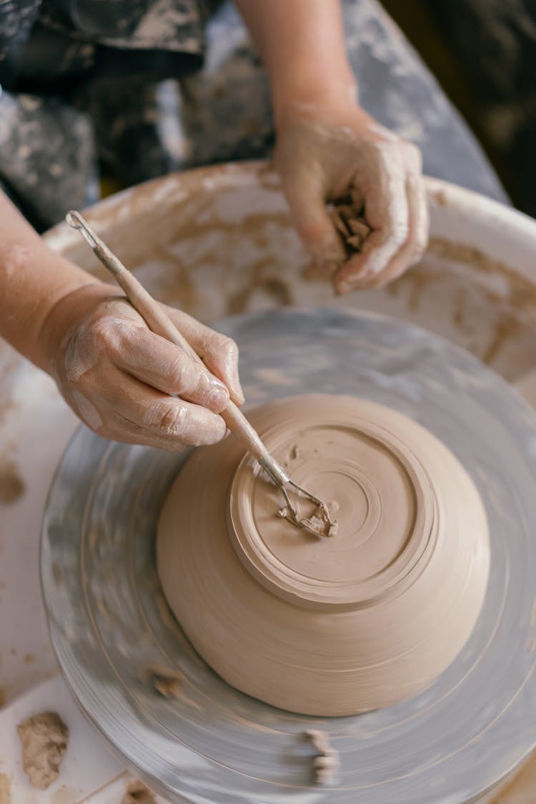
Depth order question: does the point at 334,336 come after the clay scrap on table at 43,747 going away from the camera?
yes
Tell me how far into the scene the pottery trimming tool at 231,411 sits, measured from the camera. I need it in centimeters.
55.9cm
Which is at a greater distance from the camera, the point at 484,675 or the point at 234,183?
the point at 234,183
